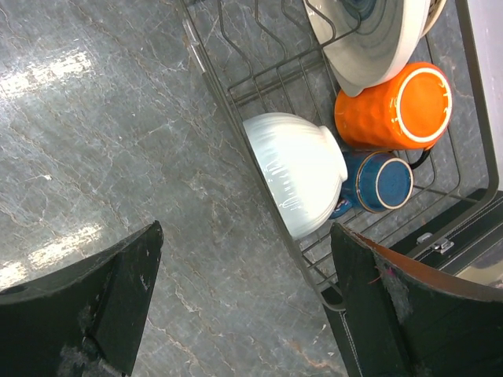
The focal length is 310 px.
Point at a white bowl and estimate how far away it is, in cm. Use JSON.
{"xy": [299, 157], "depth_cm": 23.5}
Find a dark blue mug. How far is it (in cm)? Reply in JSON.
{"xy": [378, 186], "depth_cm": 29.0}
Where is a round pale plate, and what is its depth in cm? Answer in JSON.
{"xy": [369, 56], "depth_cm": 27.7}
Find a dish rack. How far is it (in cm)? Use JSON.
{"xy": [255, 50], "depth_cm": 33.4}
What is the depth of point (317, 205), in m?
0.243
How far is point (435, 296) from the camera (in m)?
0.067
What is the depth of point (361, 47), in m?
0.287
